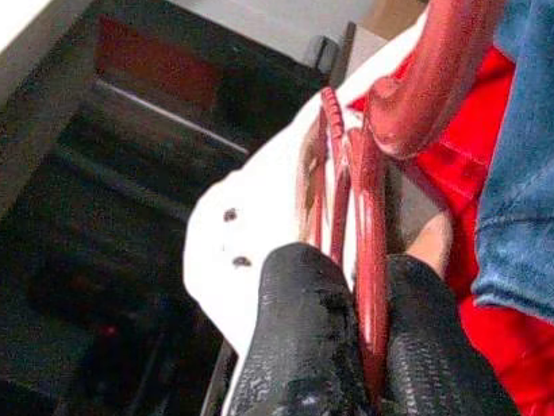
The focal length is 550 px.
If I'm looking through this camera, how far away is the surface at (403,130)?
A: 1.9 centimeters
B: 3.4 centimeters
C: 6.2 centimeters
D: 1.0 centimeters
C
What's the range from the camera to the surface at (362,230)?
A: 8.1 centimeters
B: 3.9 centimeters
A
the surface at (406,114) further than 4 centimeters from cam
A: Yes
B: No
A
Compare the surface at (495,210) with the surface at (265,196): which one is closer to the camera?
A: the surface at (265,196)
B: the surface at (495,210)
B
